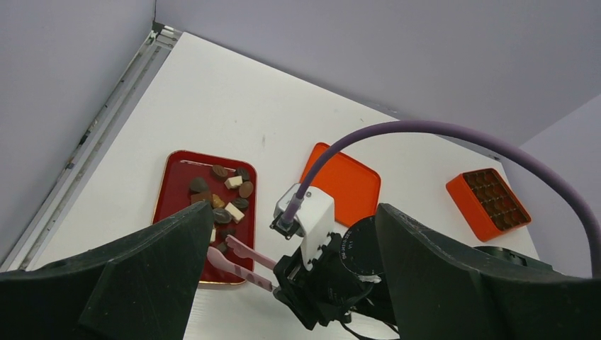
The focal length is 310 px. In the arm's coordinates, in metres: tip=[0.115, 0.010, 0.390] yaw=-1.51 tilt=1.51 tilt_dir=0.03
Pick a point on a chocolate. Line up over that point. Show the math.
Chocolate: at (241, 203)
Spot straight below the gripper: (200, 326)
Gap right in the picture ≈ 0.031 m
Gap up in the picture ≈ 0.206 m
Picture right, in the arm's axes = (cos(yaw), sin(yaw)) = (cos(-1.51), sin(-1.51)) = (0.061, -0.998)
Picture up, in the arm's axes = (-sin(yaw), cos(yaw)) = (0.998, 0.061)
Move = gap right × picture right + gap up × picture up = 0.031 × (0.061, -0.998) + 0.206 × (0.998, 0.061) = (0.207, -0.018) m
Target = tip + move = (0.115, 0.010) + (0.207, -0.018) = (0.322, -0.008) m
Length of the move = √(0.207² + (-0.018)²) = 0.208 m
Already lined up (within 0.02 m)? 0.208 ≥ 0.02, so no
